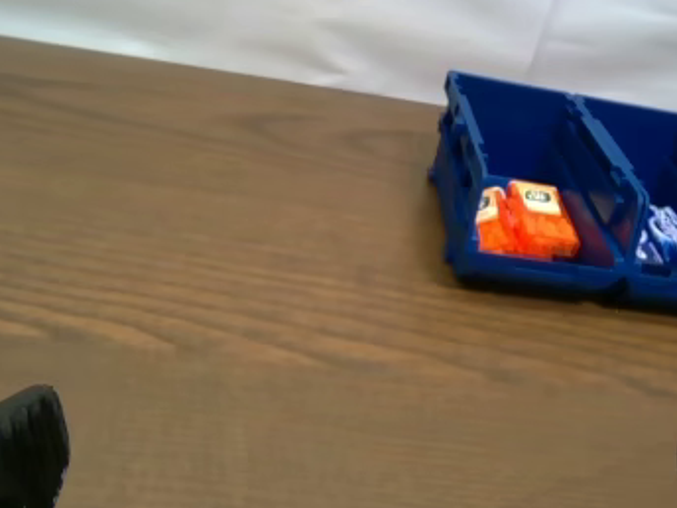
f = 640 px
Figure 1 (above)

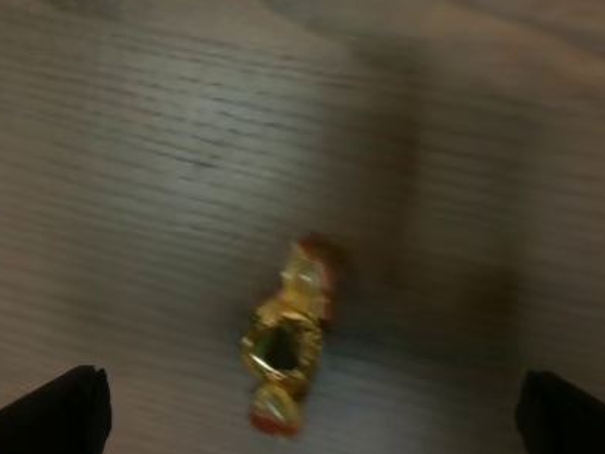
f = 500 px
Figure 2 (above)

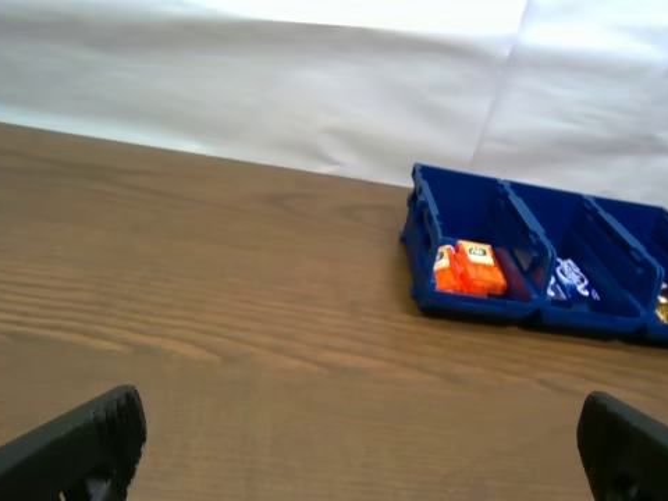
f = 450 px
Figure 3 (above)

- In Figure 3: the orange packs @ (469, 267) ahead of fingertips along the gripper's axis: 29.0 cm
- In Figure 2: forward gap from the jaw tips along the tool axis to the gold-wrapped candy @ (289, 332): 2.7 cm
